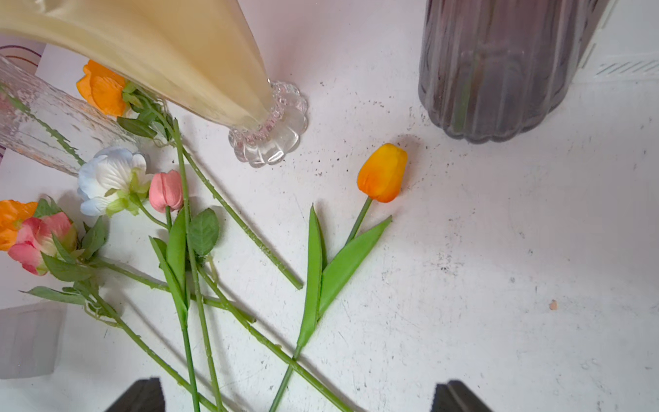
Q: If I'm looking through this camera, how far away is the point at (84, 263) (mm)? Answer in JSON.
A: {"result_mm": 370}
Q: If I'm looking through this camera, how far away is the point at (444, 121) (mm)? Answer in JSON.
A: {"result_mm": 266}
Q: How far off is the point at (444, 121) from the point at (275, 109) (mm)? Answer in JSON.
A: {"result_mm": 153}
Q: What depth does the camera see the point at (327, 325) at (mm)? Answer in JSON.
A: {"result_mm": 277}
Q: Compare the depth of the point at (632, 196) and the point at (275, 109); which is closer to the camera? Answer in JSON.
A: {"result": "point at (632, 196)"}
